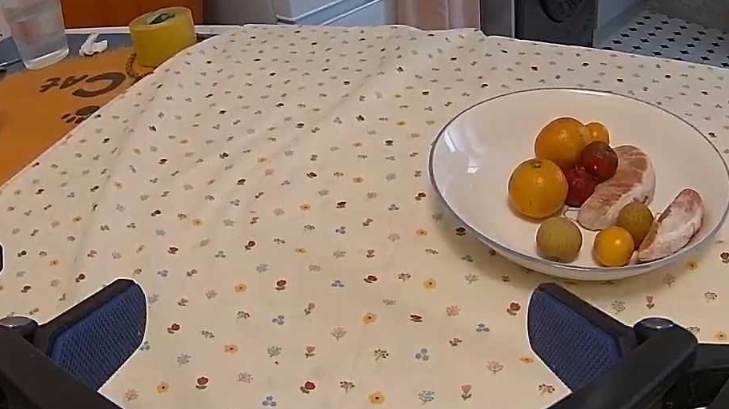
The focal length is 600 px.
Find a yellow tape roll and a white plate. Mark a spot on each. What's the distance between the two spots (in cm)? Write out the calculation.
Yellow tape roll: at (163, 32), depth ≈ 69.2 cm
White plate: at (474, 158), depth ≈ 42.1 cm
Offset across the image ≈ 33.9 cm
Depth offset = 69.2 − 42.1 = 27.1 cm
Total distance = √(offset across the image² + depth offset²) = √(33.9² + 27.1²) = 43.4 cm
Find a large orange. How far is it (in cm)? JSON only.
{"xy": [537, 183], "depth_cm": 36.6}
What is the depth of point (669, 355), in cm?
7.0
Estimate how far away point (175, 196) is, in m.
0.45
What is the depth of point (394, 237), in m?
0.39
